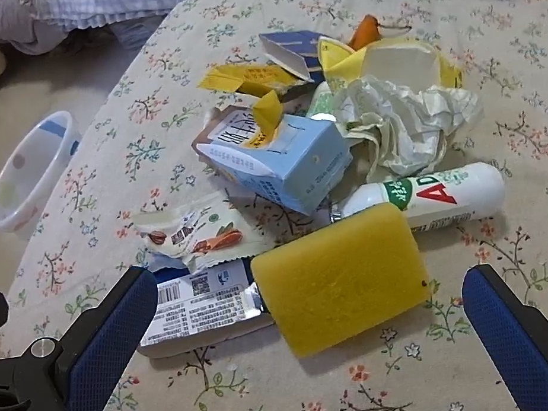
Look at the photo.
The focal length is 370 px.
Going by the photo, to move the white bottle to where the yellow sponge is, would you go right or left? Left
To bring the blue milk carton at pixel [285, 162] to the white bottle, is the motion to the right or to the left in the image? Right
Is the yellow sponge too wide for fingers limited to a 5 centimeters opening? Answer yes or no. Yes
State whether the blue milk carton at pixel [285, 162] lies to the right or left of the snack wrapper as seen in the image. Right
